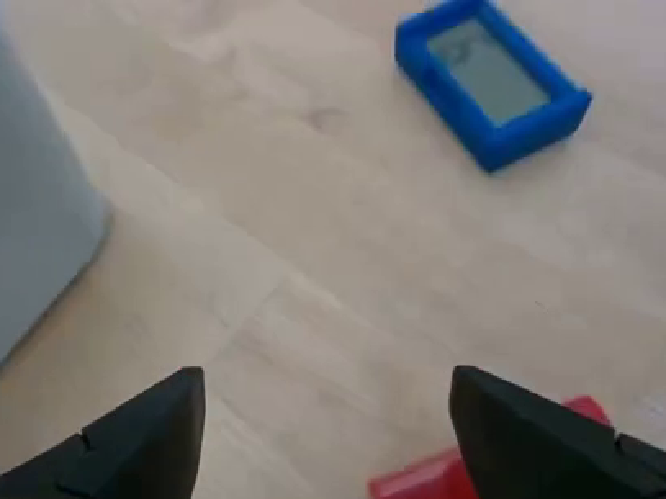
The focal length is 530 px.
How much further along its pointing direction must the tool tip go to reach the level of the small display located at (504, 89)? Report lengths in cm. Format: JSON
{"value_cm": 8.6}

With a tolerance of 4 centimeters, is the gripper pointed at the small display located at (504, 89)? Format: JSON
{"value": false}

